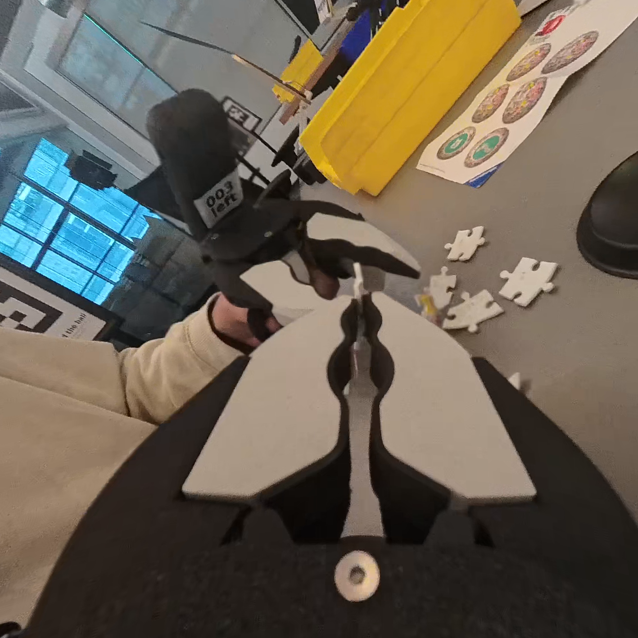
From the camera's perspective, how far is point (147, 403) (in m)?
0.427

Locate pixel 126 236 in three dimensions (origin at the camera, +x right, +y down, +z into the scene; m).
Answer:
(-2.349, -1.040, 4.936)

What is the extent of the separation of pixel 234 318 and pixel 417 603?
0.942 ft

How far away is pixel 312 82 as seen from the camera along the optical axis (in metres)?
1.686

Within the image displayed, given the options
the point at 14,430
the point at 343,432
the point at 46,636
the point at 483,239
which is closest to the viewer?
the point at 46,636

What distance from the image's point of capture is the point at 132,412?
0.435m

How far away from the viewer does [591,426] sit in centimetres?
13.7

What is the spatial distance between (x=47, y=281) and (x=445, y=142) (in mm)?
773

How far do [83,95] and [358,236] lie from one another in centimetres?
568.6

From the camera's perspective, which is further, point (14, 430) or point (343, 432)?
point (14, 430)

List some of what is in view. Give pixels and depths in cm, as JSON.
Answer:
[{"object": "grey table", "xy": [631, 407], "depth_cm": 12.9}]

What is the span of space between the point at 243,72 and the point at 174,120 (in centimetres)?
513.8

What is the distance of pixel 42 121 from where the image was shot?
14.018ft

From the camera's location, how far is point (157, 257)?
15.649ft

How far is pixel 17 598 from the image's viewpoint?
0.262 meters

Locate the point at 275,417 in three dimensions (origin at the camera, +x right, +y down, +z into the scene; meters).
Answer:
(-0.008, 0.021, 0.079)

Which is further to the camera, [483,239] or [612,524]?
[483,239]

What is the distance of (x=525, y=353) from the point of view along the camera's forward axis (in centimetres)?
18.0
